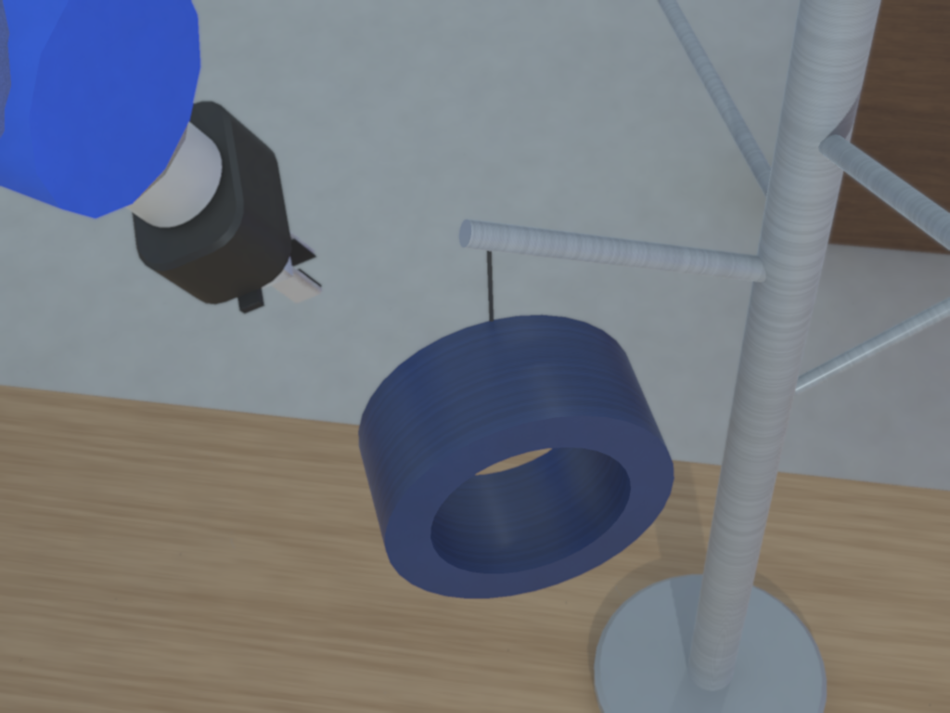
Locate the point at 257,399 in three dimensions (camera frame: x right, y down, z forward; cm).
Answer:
(-31.6, 6.3, 208.8)

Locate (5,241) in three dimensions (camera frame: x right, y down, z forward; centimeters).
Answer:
(-75.7, -18.5, 231.7)

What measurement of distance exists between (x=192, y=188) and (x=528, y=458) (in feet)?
1.02

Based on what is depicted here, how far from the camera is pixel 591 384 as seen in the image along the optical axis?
501 mm

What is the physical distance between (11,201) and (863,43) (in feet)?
7.00

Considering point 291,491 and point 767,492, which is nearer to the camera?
point 767,492

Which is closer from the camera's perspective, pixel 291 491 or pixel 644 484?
pixel 644 484

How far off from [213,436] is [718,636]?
1.151 feet

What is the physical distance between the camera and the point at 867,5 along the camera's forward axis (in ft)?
1.42

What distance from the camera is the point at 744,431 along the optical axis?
595 mm

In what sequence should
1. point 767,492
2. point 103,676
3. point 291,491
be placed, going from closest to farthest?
point 767,492 < point 103,676 < point 291,491

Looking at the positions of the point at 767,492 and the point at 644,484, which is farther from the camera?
the point at 767,492

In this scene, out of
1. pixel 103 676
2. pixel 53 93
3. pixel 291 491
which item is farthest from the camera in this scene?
pixel 291 491

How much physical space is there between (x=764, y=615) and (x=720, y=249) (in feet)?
4.96

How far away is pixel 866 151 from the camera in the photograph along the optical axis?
2099 millimetres

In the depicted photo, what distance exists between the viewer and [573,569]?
56.2 centimetres

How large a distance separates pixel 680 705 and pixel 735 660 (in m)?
0.04

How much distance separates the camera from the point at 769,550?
83.6 cm

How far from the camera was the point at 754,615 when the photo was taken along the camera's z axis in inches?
31.19

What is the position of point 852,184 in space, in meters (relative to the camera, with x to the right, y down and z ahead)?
(0.564, -0.257, 2.150)

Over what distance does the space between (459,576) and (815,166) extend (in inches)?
7.88

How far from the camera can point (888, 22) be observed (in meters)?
1.93

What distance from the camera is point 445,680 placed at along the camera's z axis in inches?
31.03
